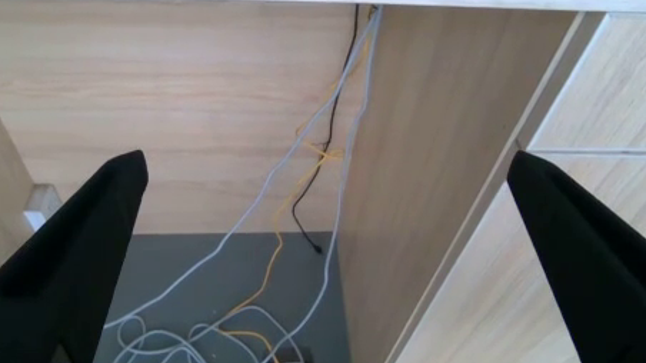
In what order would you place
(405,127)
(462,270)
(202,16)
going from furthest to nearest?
(202,16) → (405,127) → (462,270)

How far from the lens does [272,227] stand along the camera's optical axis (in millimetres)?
1301

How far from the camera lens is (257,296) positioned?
1200mm

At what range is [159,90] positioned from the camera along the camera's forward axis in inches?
37.47

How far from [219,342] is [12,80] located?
71.7cm

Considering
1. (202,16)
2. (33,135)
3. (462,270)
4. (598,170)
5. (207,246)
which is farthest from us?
(207,246)

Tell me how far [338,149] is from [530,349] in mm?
553

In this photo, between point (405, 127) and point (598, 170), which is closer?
point (598, 170)

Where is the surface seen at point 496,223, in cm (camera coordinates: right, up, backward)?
(17.5, -4.3, -49.1)

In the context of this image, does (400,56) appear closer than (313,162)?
Yes

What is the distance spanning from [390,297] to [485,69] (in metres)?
0.448

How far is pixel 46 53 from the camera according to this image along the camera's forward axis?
86.8 centimetres

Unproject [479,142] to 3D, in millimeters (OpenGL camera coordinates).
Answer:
(159, 40, -494)

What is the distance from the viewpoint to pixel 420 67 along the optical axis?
2.194 feet

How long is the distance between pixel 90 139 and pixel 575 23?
38.26 inches

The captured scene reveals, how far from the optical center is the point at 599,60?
342 mm

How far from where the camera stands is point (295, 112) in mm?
1017

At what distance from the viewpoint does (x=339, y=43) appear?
35.51 inches

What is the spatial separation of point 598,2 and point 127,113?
89.5 centimetres

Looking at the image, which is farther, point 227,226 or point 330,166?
point 227,226

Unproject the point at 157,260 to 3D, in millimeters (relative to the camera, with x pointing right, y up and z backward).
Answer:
(-432, -210, -1237)

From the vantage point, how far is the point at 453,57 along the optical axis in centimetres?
56.2

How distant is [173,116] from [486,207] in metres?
0.726
